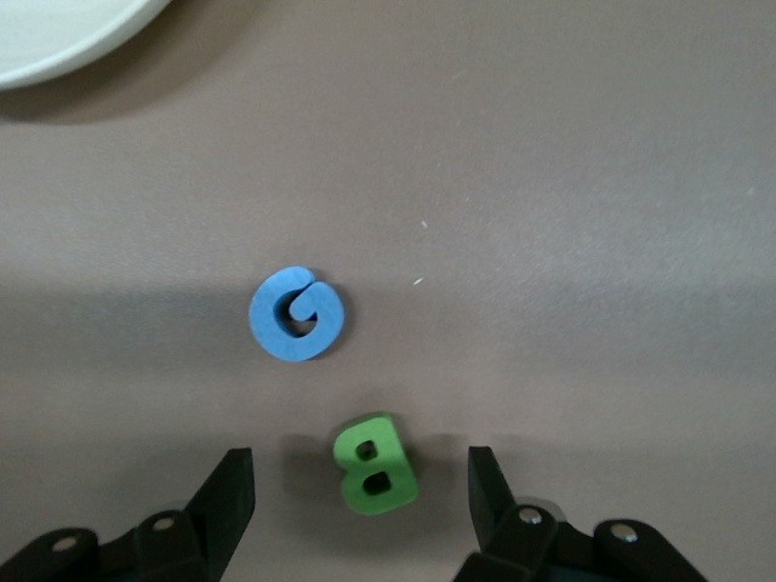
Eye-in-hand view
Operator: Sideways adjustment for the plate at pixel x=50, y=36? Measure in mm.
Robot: Left 110 millimetres
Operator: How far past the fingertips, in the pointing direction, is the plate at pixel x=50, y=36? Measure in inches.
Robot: Approximately 0.8 inches
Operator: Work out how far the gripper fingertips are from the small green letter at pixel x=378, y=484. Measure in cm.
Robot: Approximately 1.0 centimetres
